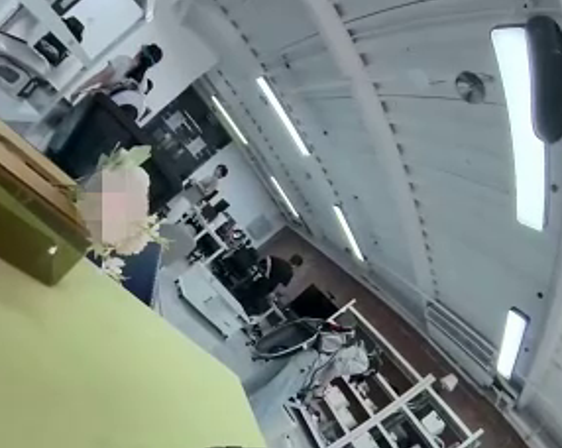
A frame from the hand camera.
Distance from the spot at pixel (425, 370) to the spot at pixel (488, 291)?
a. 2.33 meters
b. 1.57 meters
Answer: b. 1.57 meters
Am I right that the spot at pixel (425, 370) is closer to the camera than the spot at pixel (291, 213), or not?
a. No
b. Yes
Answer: b. Yes
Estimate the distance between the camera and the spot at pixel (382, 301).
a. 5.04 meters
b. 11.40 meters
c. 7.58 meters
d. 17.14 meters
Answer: a. 5.04 meters
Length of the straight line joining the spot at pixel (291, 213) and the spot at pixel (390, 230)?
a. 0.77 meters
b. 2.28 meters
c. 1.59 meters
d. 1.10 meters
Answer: c. 1.59 meters
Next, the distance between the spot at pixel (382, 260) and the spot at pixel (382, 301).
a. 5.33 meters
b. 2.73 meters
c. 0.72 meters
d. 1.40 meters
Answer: c. 0.72 meters
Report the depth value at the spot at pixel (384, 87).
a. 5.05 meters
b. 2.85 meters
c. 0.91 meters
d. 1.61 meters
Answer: b. 2.85 meters
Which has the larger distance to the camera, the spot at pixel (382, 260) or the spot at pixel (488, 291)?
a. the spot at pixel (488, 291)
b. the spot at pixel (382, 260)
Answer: b. the spot at pixel (382, 260)
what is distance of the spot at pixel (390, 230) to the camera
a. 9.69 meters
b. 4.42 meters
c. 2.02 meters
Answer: b. 4.42 meters
